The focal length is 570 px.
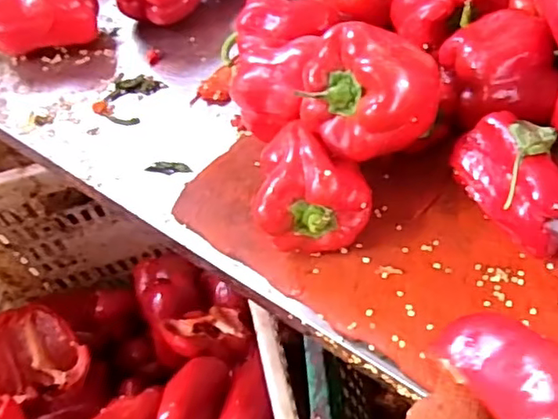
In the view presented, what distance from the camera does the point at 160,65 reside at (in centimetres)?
61.6

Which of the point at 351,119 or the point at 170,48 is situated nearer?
the point at 351,119

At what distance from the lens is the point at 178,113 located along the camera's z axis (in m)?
0.570

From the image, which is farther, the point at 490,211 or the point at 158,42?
the point at 158,42

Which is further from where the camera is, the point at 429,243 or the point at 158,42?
the point at 158,42

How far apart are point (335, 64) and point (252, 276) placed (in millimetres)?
169

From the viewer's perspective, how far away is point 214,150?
543 millimetres

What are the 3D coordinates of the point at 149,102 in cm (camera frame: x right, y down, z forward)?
(-12.0, -10.6, 58.3)

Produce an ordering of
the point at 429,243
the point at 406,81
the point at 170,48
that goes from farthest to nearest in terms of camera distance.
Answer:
1. the point at 170,48
2. the point at 429,243
3. the point at 406,81

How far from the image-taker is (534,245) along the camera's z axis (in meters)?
0.362

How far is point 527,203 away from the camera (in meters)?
0.363

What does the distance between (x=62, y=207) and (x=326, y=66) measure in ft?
1.549

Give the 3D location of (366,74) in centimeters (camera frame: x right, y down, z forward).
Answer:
(5.9, -9.0, 36.7)

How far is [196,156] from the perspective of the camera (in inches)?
21.30

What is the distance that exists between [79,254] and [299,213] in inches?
18.61

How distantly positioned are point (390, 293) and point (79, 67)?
16.44 inches

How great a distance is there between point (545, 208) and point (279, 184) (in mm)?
184

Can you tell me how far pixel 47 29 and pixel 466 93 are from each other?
1.388 feet

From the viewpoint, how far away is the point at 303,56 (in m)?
0.430

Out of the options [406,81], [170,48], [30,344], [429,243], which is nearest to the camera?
[406,81]

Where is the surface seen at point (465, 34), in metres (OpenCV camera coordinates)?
(0.155, -0.146, 0.443)

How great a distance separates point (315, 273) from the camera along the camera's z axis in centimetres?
42.5

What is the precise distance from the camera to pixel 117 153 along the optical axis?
0.550 meters
